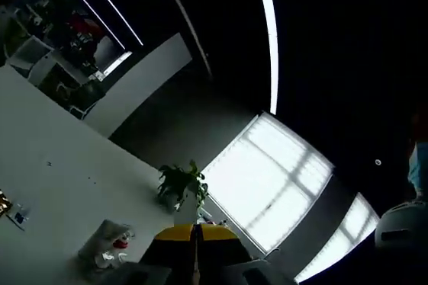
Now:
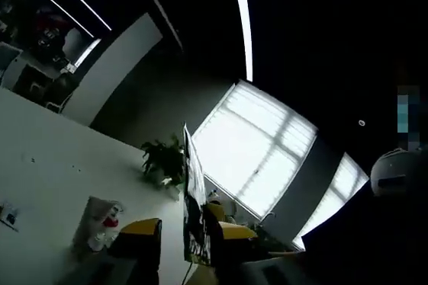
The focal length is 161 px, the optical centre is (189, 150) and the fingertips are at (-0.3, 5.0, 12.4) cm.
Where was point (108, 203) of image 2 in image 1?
[121, 227]
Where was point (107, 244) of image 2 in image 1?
[113, 263]
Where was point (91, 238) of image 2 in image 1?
[99, 256]
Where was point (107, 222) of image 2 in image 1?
[117, 243]
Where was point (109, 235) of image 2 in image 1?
[117, 256]
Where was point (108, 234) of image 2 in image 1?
[116, 254]
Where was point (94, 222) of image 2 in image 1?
[105, 241]
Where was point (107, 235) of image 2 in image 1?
[115, 255]
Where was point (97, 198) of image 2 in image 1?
[111, 221]
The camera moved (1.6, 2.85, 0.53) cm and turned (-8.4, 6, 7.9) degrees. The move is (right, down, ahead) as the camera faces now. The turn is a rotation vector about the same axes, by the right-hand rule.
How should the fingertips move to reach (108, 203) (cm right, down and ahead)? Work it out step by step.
Same point in image 1: (121, 227)
Lens distortion: too large to triangulate
Estimated depth ≈ 27.1 cm
Right of the camera ≈ -15.5 cm
Down from the camera ≈ 10.3 cm
Offset = (right, down, depth) − fingertips = (-15.5, 10.3, 27.1) − (-0.3, 5.0, 12.4) = (-15.2, 5.3, 14.7) cm
Between the fingers? no
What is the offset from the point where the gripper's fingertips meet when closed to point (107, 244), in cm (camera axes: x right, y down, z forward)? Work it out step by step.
Same point in image 1: (113, 263)
Lens distortion: too large to triangulate
Estimated depth ≈ 26.4 cm
Right of the camera ≈ -17.3 cm
Down from the camera ≈ 19.9 cm
Offset = (right, down, depth) − fingertips = (-17.3, 19.9, 26.4) − (-0.3, 5.0, 12.4) = (-17.0, 14.9, 14.0) cm
Between the fingers? no
